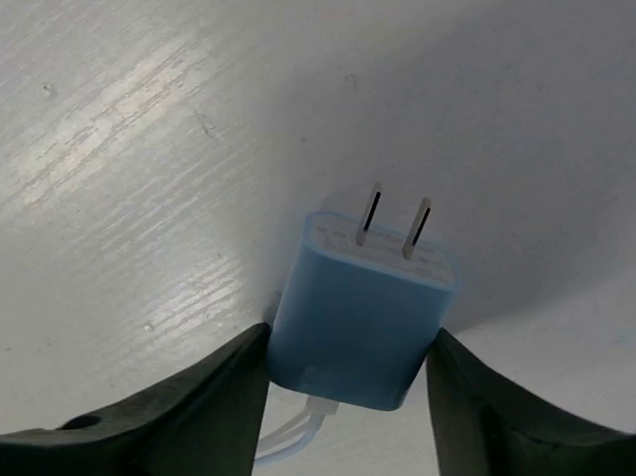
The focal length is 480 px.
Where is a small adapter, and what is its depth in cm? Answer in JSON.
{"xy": [369, 292], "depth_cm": 11.9}
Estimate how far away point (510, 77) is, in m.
0.12
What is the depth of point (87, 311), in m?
0.15
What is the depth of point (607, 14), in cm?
11.1
